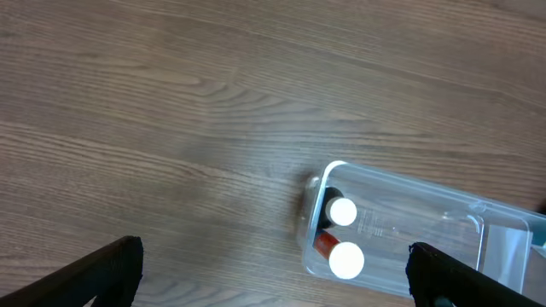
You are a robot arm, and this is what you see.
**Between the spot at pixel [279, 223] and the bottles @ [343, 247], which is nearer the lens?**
The bottles @ [343, 247].

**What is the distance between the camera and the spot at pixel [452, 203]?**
44 centimetres.

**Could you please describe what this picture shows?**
The picture shows a clear plastic container holding two small white-capped items, one reddish and one dark, on a brown wood-grain surface, with two black gripper fingers at the lower edge.

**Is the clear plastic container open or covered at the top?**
Open at the top

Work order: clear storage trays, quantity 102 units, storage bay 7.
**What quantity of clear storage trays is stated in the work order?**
102 units

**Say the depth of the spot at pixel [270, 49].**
42 centimetres.

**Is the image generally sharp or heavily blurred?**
Generally sharp

